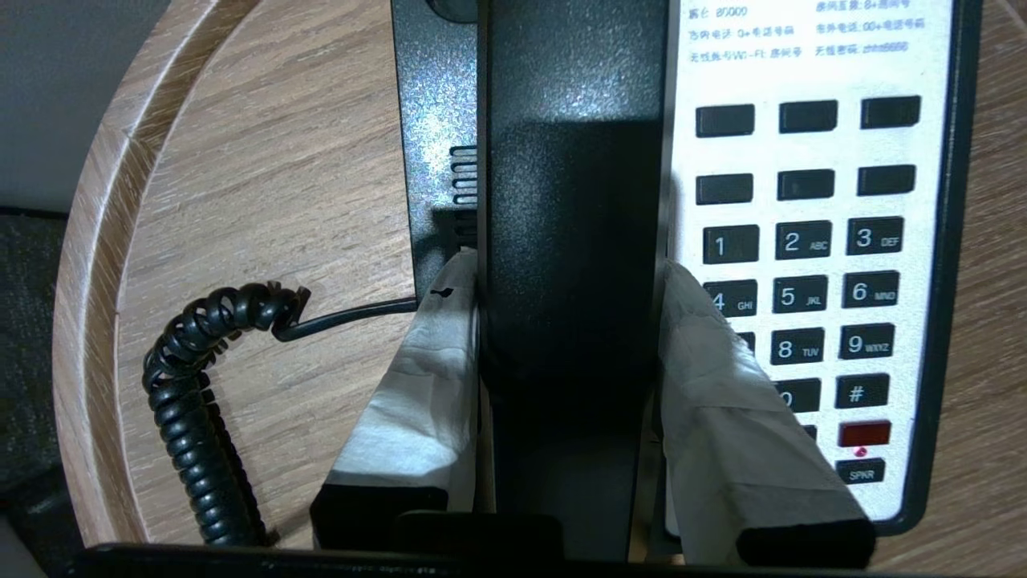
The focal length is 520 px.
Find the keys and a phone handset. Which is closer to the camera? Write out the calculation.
Keys: pixel (810, 240), depth ~ 14.0 cm
Phone handset: pixel (574, 240), depth ~ 11.2 cm
Compare the depths: 11.2 < 14.0
Answer: phone handset
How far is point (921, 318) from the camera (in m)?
0.15
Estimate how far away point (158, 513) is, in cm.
18.2
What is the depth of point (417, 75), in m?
0.16
